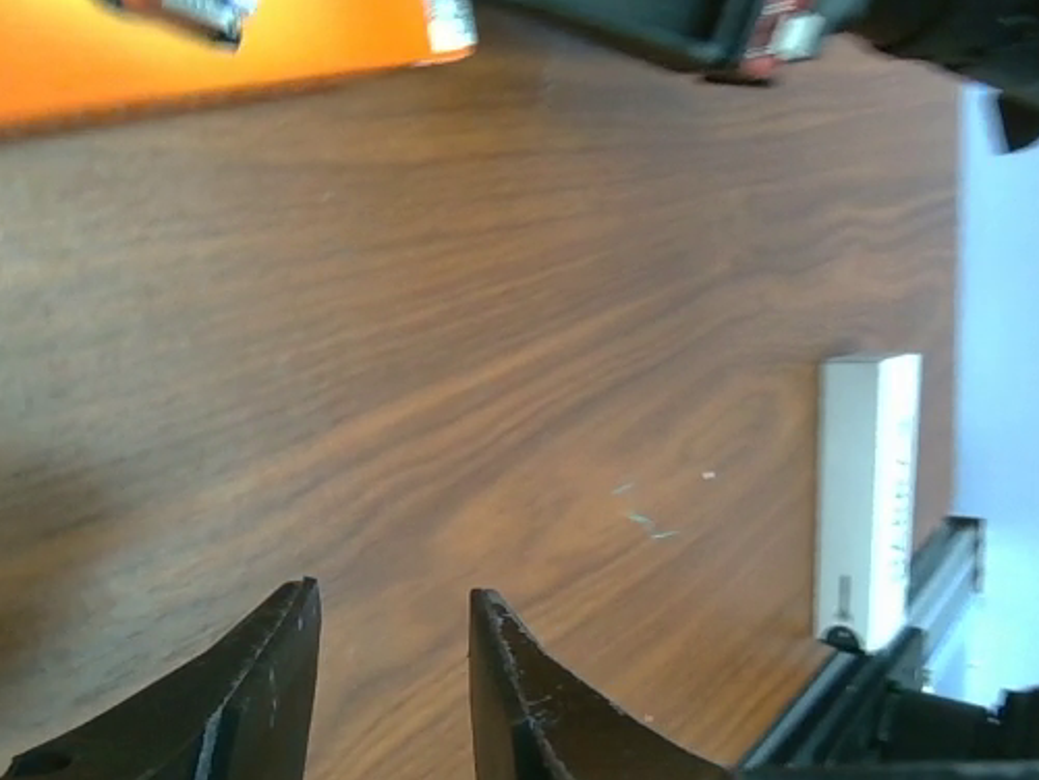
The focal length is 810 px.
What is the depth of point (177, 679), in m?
0.097
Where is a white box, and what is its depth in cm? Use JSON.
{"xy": [867, 391], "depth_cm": 43.9}
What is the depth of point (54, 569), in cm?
16.9
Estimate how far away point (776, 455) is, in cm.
42.1
